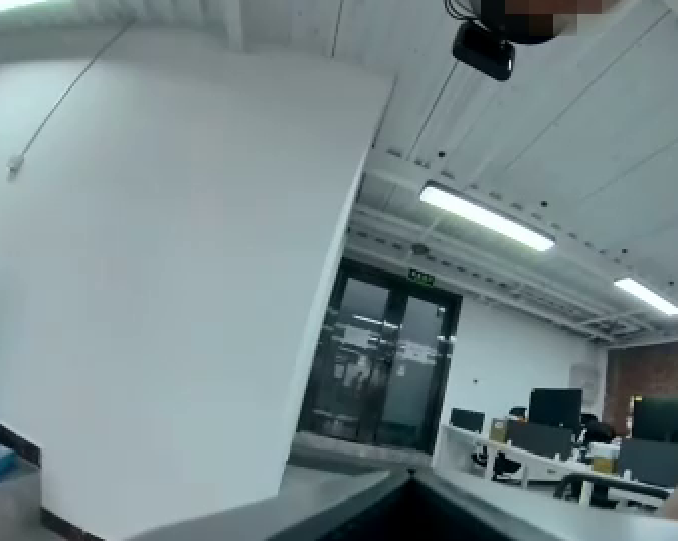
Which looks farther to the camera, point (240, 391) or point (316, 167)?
point (316, 167)

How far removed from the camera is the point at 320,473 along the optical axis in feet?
8.96

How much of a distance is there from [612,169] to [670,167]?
0.43 m

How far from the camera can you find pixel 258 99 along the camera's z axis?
1.56m

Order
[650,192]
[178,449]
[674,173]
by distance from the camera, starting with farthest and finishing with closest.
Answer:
[650,192], [674,173], [178,449]

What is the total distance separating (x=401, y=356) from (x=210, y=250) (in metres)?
2.99

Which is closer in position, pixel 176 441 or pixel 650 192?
pixel 176 441

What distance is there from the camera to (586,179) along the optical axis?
5.889 ft

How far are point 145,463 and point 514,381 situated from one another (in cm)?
421.7

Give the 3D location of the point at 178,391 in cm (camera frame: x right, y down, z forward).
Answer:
(-64.4, 44.0, 110.8)

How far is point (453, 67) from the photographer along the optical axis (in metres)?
1.57

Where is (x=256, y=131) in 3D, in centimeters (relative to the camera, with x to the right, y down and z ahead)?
(-41.5, -67.6, 149.0)

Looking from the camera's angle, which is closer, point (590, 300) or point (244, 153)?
point (244, 153)

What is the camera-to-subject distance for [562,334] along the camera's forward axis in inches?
150.16

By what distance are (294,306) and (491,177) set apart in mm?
1926

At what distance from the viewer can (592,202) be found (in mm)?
1939

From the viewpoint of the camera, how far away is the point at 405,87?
5.995 feet

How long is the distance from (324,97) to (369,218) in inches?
69.26

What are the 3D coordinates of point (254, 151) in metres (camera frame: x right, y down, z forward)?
(-0.406, -0.558, 1.452)

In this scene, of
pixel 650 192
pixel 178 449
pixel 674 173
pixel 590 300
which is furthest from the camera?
pixel 590 300

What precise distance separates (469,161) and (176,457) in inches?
100.24

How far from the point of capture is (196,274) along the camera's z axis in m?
1.25

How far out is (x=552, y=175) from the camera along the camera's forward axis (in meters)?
1.93
